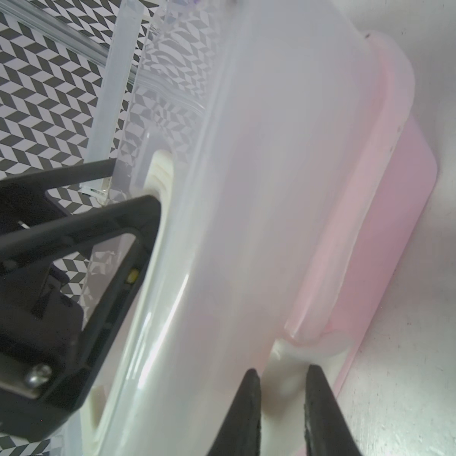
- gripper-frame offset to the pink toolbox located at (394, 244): Right: 71 millimeters, up: 19 millimeters, forward: 62 millimeters.
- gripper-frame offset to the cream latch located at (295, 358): Right: 8 millimeters, up: 15 millimeters, back: 3 millimeters.
